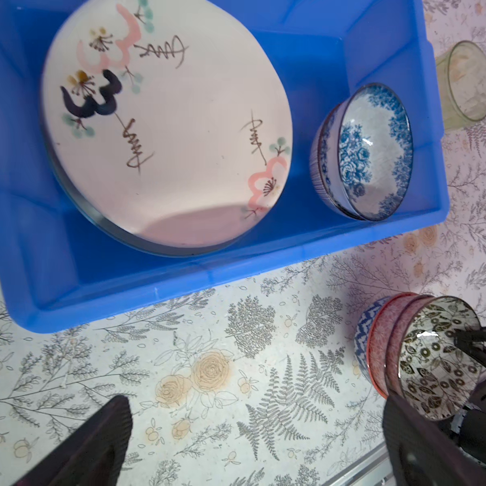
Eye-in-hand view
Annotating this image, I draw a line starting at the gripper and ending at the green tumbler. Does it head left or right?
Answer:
Right
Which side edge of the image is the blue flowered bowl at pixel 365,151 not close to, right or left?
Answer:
Left
